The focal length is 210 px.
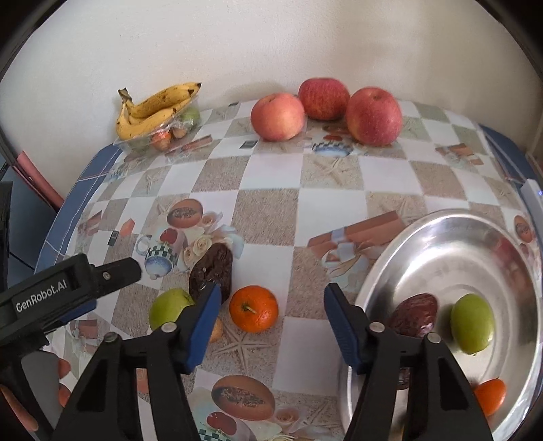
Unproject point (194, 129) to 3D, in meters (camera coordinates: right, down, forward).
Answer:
(-0.153, -0.207, 0.360)

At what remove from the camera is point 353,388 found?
0.336ft

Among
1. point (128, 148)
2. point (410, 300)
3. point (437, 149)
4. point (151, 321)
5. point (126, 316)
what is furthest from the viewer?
point (128, 148)

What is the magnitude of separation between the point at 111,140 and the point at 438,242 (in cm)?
82.9

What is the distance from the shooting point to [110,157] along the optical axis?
43.2cm

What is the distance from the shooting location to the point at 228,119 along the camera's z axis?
34.7 cm

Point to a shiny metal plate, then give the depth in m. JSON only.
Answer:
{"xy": [441, 237], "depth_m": 0.139}

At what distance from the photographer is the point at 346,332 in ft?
0.252

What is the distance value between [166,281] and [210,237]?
68 mm

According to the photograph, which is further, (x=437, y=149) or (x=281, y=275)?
(x=437, y=149)

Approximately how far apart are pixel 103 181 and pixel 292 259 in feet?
1.560

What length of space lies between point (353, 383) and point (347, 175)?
0.647 ft

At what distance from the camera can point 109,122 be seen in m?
0.427

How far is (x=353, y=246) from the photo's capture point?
0.174 meters

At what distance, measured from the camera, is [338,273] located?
168 mm

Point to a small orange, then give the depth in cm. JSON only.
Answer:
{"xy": [253, 308], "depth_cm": 14.0}

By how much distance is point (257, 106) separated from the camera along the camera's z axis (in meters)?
0.242

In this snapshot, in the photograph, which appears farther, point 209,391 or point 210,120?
point 210,120

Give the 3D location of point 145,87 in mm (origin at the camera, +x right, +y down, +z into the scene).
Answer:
(-300, -351, 340)
